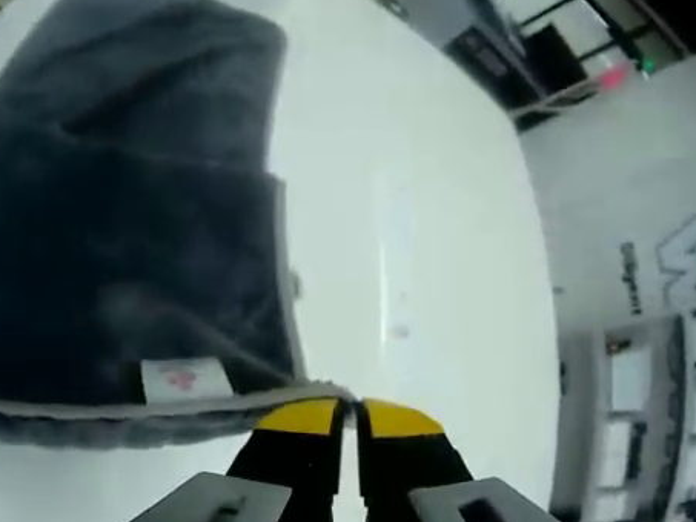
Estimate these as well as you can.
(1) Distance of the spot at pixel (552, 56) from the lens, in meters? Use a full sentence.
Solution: Measured from the camera, the spot at pixel (552, 56) is 2.458 m away.
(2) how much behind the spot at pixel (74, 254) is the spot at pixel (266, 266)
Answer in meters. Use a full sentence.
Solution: Measured from the camera, the spot at pixel (266, 266) sits behind the spot at pixel (74, 254) by 0.107 m.
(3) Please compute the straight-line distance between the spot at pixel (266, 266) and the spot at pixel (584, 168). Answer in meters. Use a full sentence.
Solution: The actual distance between the spot at pixel (266, 266) and the spot at pixel (584, 168) is close to 2.659 m.
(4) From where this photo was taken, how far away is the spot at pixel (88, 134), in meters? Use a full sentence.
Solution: The camera sees the spot at pixel (88, 134) at a depth of 0.189 m.
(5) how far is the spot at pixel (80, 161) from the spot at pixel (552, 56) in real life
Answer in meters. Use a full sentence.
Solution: The direct distance between the spot at pixel (552, 56) and the spot at pixel (80, 161) works out to 3.897 m.
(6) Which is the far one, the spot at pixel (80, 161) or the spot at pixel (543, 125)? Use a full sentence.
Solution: Of the pair the spot at pixel (80, 161) and the spot at pixel (543, 125), the one farther out is the spot at pixel (543, 125).
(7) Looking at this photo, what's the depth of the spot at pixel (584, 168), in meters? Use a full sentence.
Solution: The distance between the camera and the spot at pixel (584, 168) comes out to 1.982 m.
